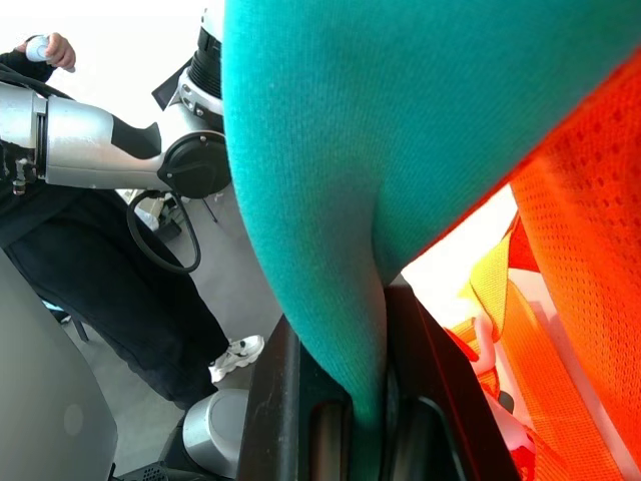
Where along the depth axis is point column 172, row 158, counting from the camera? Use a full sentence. From the viewpoint of this photo, point column 172, row 158 is 31.5cm away.
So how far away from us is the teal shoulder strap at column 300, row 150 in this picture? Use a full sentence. From the lens, the teal shoulder strap at column 300, row 150 is about 5.5cm away.
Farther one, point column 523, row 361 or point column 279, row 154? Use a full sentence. Of point column 523, row 361 and point column 279, row 154, the more distant from the viewpoint is point column 523, row 361.
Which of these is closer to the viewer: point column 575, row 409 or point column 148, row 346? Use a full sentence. Of point column 575, row 409 and point column 148, row 346, the shallower in depth is point column 575, row 409.
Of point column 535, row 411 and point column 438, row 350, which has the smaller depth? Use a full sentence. From the camera's viewpoint, the closer of point column 535, row 411 and point column 438, row 350 is point column 438, row 350.
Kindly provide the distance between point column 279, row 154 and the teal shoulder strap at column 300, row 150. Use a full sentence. The direct distance between point column 279, row 154 and the teal shoulder strap at column 300, row 150 works out to 0.3cm.
